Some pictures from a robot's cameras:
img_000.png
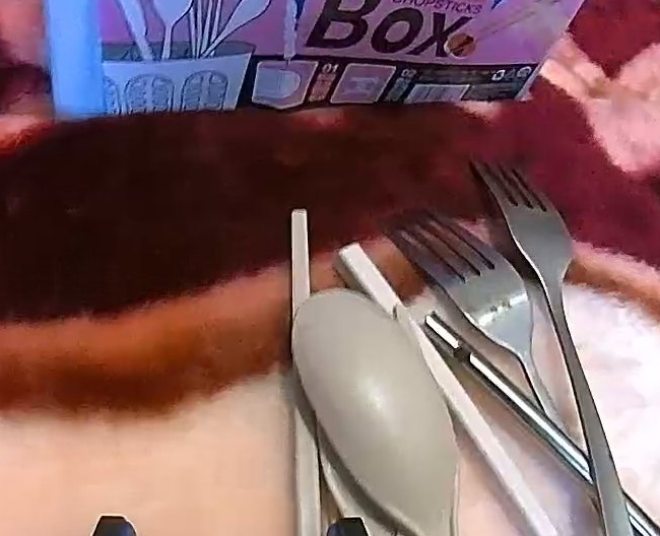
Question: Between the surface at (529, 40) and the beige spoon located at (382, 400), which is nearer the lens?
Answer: the beige spoon located at (382, 400)

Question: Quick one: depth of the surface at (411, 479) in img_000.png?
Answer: 12.3 cm

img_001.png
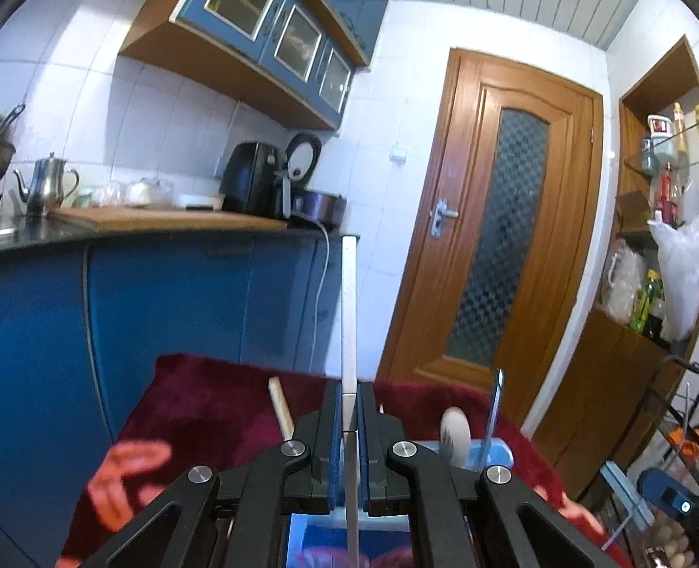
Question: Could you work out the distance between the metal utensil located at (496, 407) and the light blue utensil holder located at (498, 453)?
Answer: 4.5 cm

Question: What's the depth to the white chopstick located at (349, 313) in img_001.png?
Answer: 13.1 cm

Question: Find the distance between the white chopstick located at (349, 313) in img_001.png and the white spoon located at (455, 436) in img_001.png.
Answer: 15.4 cm

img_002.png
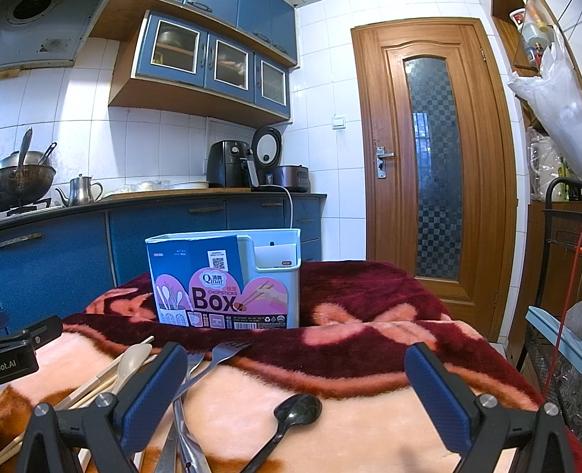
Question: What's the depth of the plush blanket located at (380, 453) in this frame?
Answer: 10.5 cm

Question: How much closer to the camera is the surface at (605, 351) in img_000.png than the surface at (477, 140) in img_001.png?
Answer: 104.9 cm

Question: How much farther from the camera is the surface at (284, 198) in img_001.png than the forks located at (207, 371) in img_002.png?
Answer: 84.7 cm

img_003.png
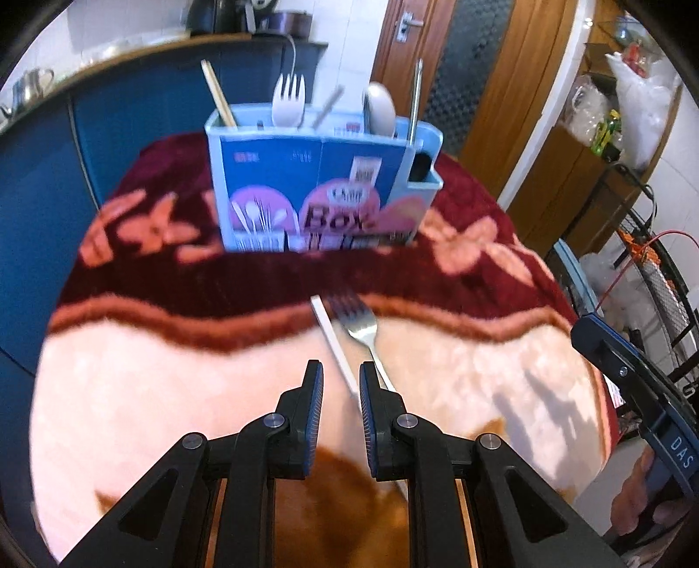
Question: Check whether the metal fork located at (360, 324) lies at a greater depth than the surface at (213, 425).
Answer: yes

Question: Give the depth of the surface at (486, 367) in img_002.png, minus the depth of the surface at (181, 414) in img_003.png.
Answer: 2.9 cm

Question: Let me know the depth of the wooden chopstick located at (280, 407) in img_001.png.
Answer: 17.9 cm

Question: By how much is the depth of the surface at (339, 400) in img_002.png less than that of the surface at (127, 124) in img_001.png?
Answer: 52.4 cm

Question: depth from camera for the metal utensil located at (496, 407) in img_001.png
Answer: 22.3 cm

